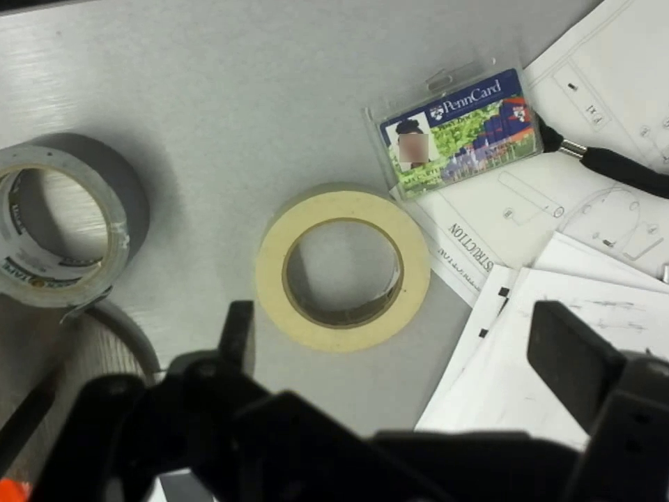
Starting at the card at (x=456, y=132) in the picture, which horizontal direction leads toward the grey roll, right or left? -> left
Sweeping your eyes across this photo in one direction, from which side, right or left, should you start so that the tape is seen before the grey roll? -> right
Pushed sideways the long way to the frame's border, which border does the card at (x=456, y=132) hit, right or left? -> left
In top-left-origin pixel coordinates, is the y of the tape minus the y of the grey roll negative or positive? -> positive
